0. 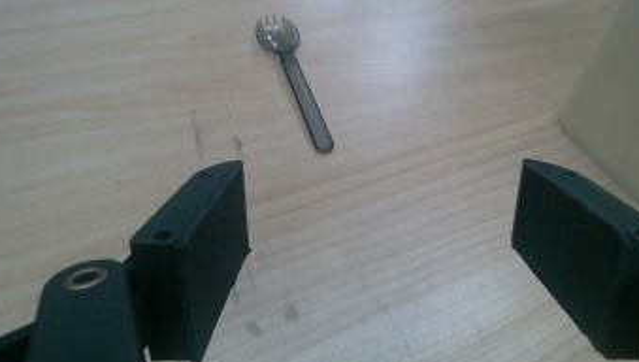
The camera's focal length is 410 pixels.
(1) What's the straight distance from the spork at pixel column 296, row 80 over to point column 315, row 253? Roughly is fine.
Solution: 12 centimetres
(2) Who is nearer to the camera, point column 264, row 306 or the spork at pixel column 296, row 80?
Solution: point column 264, row 306
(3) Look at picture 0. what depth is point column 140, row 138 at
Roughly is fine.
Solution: 24 centimetres
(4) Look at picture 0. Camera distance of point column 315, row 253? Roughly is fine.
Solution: 20 centimetres
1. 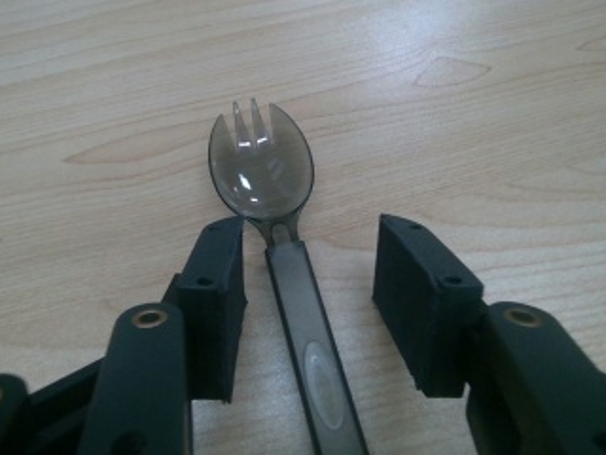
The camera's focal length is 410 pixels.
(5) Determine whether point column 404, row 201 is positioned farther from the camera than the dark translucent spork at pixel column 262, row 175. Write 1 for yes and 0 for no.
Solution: 1
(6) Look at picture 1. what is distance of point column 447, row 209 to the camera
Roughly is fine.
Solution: 13 centimetres
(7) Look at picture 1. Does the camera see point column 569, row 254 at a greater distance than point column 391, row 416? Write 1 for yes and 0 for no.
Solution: 1
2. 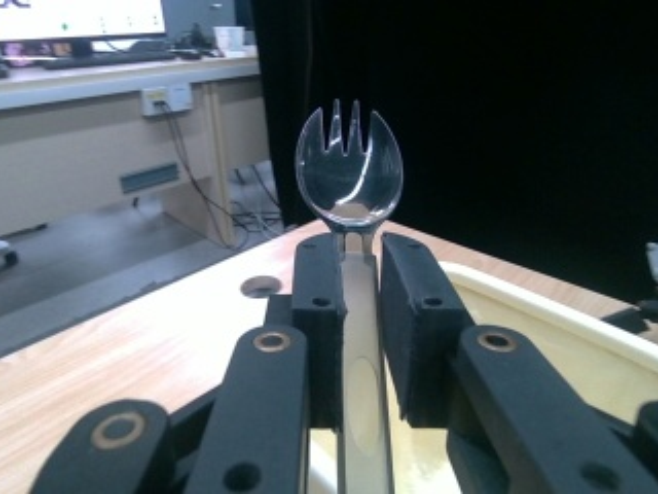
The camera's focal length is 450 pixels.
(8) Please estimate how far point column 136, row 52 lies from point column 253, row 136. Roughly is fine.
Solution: 54 centimetres
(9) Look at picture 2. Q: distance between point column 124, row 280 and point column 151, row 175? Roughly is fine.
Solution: 42 centimetres
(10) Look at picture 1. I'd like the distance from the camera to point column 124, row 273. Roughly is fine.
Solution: 12 centimetres
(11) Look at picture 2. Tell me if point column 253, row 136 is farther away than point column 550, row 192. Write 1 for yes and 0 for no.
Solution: 1
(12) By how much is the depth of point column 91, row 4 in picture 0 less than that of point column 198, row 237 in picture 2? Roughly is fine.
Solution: 167 centimetres
